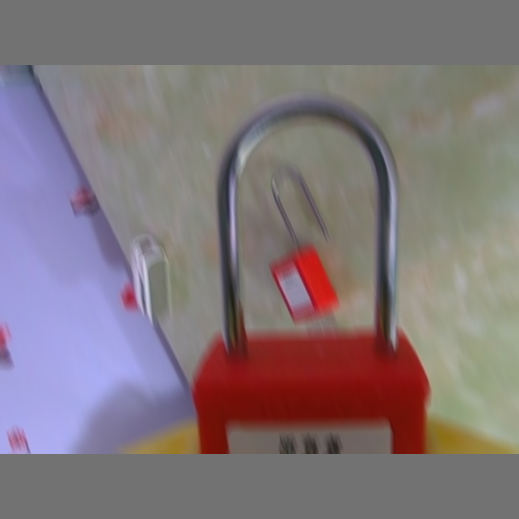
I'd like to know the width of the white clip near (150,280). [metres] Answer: Around 0.042 m.
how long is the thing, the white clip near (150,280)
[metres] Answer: Around 0.103 m.
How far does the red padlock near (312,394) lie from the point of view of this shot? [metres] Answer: Around 0.070 m.
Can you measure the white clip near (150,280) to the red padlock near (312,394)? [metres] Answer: Around 0.491 m.
